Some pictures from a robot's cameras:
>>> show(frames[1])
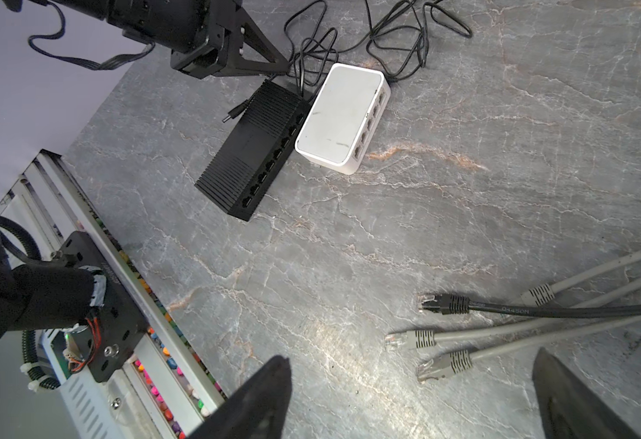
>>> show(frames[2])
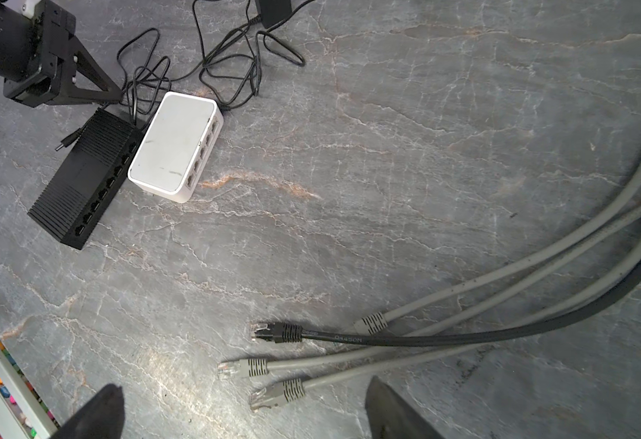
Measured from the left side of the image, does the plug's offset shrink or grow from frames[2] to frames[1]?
grow

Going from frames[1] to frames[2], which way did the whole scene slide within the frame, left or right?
left

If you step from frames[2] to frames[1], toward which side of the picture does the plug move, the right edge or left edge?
right edge

